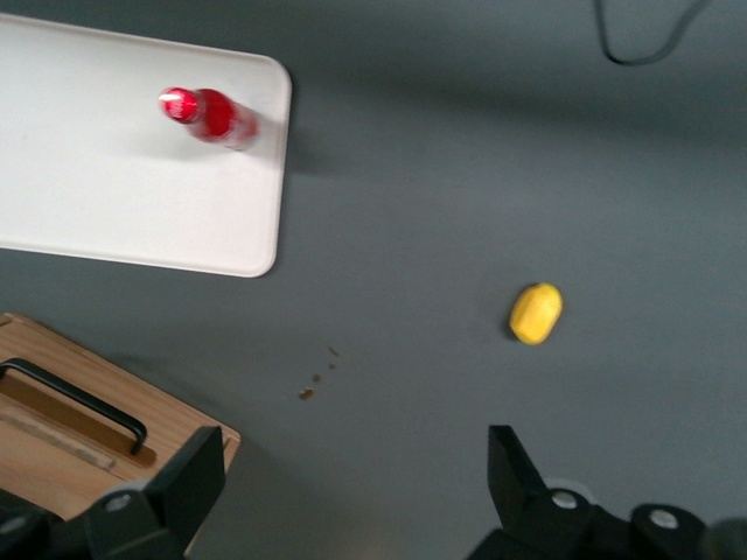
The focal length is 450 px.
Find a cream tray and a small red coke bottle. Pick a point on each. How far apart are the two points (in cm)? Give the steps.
Cream tray: at (105, 198), depth ≈ 55.6 cm
Small red coke bottle: at (210, 116), depth ≈ 41.1 cm
Difference in the image plane ≈ 19.2 cm
Depth difference = 55.6 − 41.1 = 14.5 cm
Straight-line distance = √(difference in the image plane² + depth difference²) = √(19.2² + 14.5²) = 24.1 cm
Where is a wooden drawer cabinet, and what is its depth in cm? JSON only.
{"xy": [83, 420], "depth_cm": 48.1}
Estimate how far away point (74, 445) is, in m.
0.459
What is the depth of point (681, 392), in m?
0.665
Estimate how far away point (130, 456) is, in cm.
48.4
